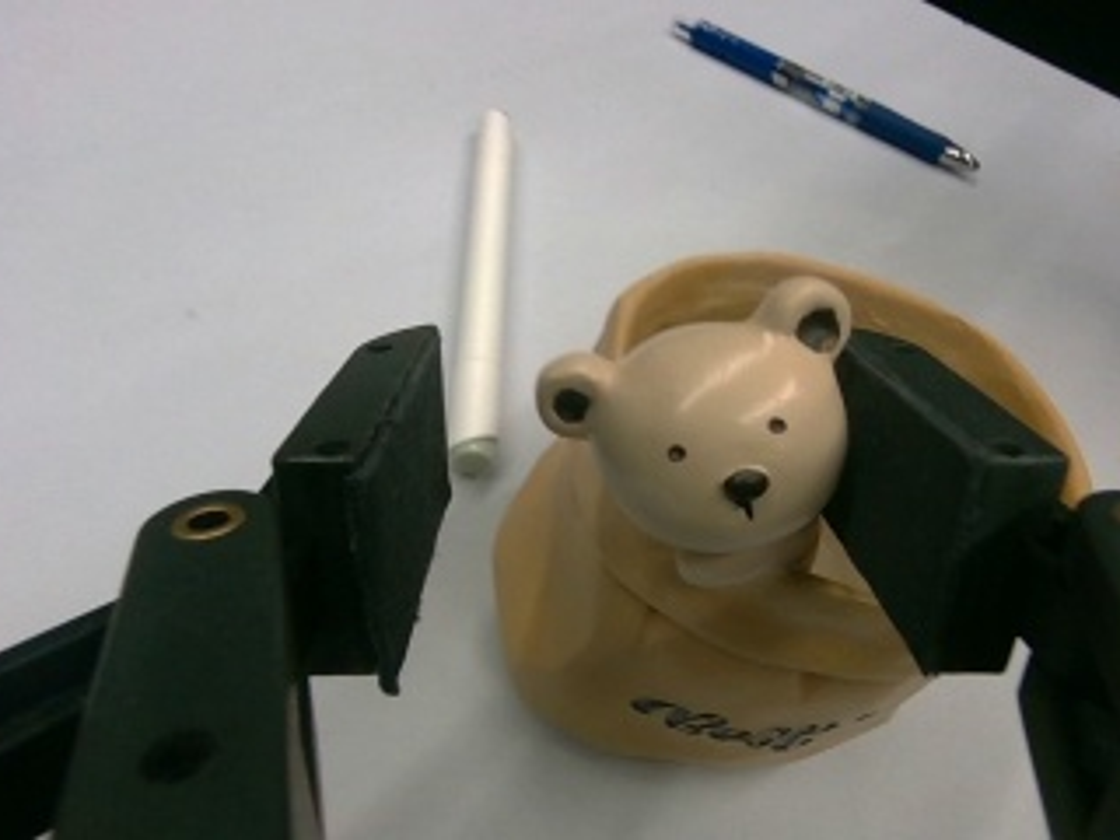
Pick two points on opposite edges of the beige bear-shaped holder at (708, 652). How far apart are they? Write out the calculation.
True size ≈ 10.0 cm
Edges: (565, 729), (923, 298)
Size in the image = sqrt((923 - 565)^2 + (729 - 298)^2) = 560 px
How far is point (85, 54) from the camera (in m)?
0.263
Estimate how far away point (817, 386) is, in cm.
7.6
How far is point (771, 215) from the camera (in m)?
0.280
